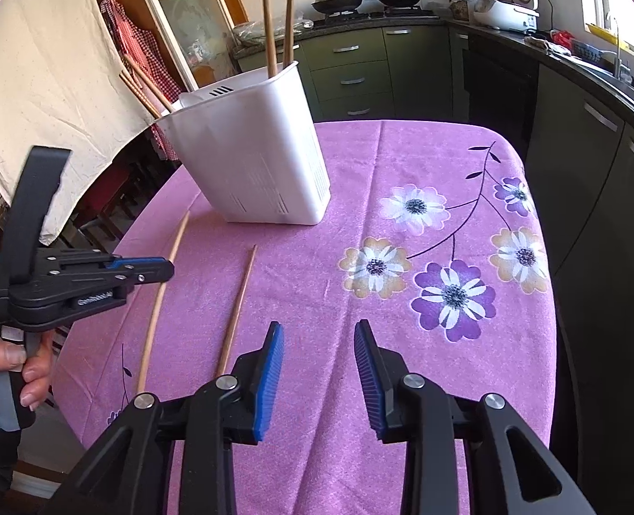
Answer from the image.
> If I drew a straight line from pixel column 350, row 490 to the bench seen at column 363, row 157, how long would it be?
My estimate is 0.359 m.
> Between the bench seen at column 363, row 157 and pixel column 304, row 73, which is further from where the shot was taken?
Pixel column 304, row 73 is the more distant one.
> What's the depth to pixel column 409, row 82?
Looks like 1.389 m.
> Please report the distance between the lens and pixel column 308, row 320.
Pixel column 308, row 320 sits about 0.224 m away.
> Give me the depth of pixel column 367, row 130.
0.388 m from the camera.
